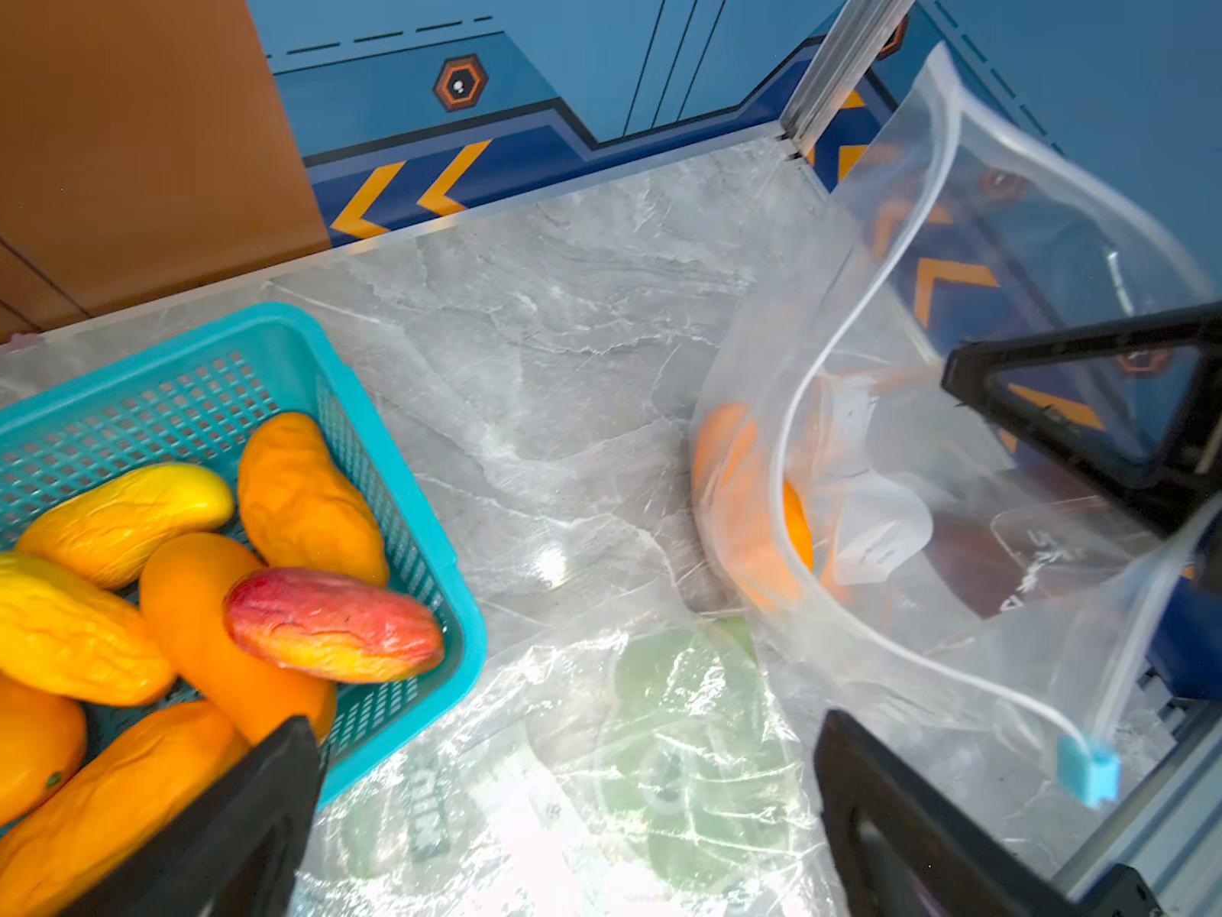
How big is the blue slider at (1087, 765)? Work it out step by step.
Physical size ~ 1.7 cm
Opposite edges: (1083, 803), (1091, 741)
Size in the image = sqrt((1091 - 1083)**2 + (803 - 741)**2) = 63 px
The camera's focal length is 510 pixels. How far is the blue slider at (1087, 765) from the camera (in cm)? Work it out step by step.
Depth = focal length * physical size / size in the image = 510 * 1.7 / 63 = 13.8 cm
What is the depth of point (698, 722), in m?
0.396
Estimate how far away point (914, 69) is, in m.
0.547
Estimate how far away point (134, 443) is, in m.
0.337
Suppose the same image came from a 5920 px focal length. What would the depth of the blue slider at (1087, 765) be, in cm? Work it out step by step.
Depth = focal length * physical size / size in the image = 5920 * 1.7 / 63 = 159.7 cm
